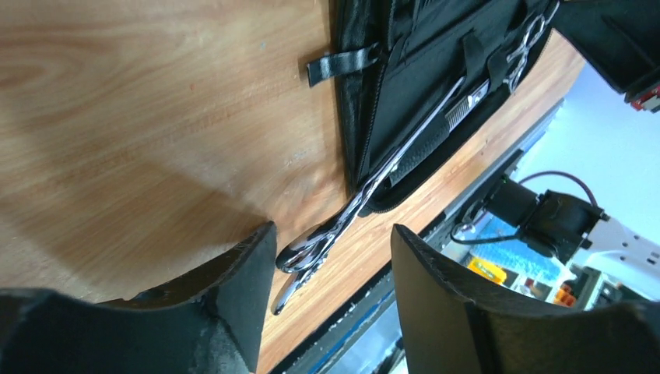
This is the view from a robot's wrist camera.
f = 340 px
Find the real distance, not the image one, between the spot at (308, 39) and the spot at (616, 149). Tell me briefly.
Estimated: 31.1 inches.
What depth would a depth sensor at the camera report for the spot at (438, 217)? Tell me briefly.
Close to 17.0 inches.
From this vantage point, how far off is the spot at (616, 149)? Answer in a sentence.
I'd estimate 25.9 inches.
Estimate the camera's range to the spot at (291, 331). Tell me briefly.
Depth: 9.7 inches.
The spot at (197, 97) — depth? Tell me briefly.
Approximately 3.5 inches.
